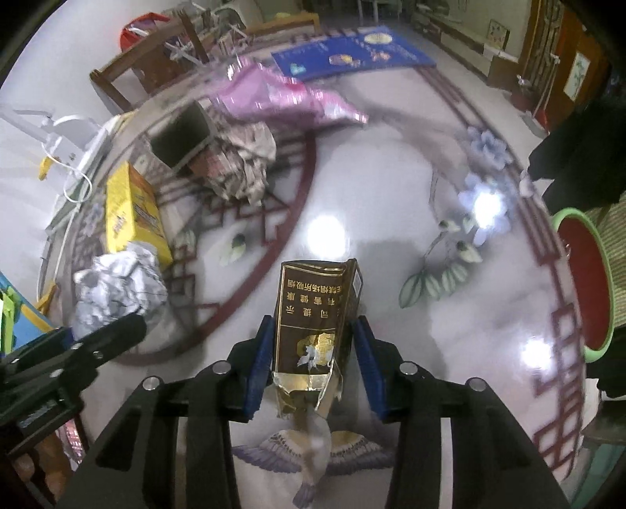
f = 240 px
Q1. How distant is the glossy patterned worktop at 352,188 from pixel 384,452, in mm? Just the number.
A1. 208

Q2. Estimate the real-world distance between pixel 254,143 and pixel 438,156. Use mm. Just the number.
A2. 171

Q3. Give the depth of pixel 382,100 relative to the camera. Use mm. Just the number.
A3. 237

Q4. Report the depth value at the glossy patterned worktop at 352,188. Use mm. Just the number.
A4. 196

